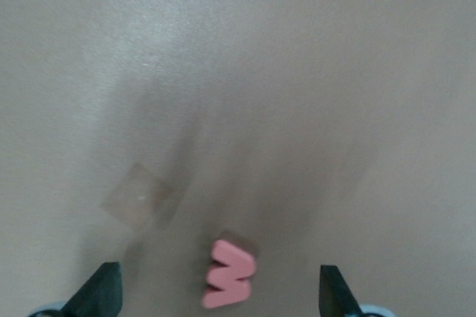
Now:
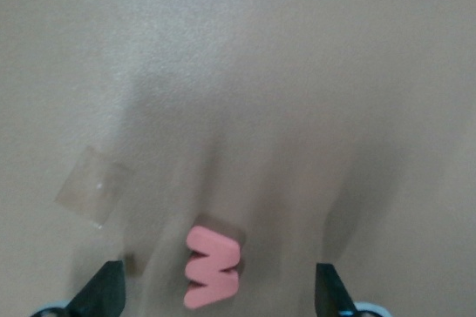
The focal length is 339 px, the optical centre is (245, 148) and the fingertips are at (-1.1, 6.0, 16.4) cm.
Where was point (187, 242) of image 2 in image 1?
[212, 253]
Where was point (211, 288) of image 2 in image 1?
[227, 293]
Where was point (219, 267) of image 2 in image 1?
[237, 276]
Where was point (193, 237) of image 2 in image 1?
[217, 249]
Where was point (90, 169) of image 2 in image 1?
[136, 182]
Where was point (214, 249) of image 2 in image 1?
[233, 261]
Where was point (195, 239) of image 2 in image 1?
[219, 251]
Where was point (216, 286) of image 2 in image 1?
[232, 292]
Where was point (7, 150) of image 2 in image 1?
[62, 156]
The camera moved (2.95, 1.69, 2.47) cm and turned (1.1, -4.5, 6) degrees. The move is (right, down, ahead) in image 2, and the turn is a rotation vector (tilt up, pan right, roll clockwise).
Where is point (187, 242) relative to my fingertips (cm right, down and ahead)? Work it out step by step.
Same point in image 1: (212, 253)
Lens distortion: small
Without the rotation = (212, 253) rotated by (-1.1, 4.5, -6) degrees = (250, 261)
Shift in x = 250 - 187 = 63 px
Pixels from centre = 250 - 245 = 5 px
Depth = (focal length * move right - pixels from centre * move ahead) / shift = (339 * 2.95 - 5 * 2.47) / 63 = (1000.05 - 12.35) / 63 = 987.7 / 63 = 15.7 cm
Right of the camera = (x - centre x) * depth / focal length = (187 - 245) * 15.7 / 339 = -2.7 cm
Down from the camera = (y - centre y) * depth / focal length = (242 - 148) * 15.7 / 339 = 4.4 cm
Offset = (right, down, depth) - fingertips = (-2.7, 4.4, 15.7) - (-1.1, 6.0, 16.4) = (-1.6, -1.6, -0.7) cm
Between the fingers? maybe
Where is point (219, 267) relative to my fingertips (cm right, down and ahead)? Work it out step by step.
Same point in image 1: (237, 276)
Lens distortion: small
Without the rotation = (237, 276) rotated by (-1.1, 4.5, -6) degrees = (278, 283)
Shift in x = 278 - 219 = 59 px
Pixels from centre = 278 - 245 = 33 px
Depth = (focal length * move right - pixels from centre * move ahead) / shift = (339 * 2.95 - 33 * 2.47) / 59 = (1000.05 - 81.51) / 59 = 918.54 / 59 = 15.6 cm
Right of the camera = (x - centre x) * depth / focal length = (219 - 245) * 15.6 / 339 = -1.2 cm
Down from the camera = (y - centre y) * depth / focal length = (267 - 148) * 15.6 / 339 = 5.5 cm
Offset = (right, down, depth) - fingertips = (-1.2, 5.5, 15.6) - (-1.1, 6.0, 16.4) = (-0.1, -0.5, -0.8) cm
Between the fingers? yes
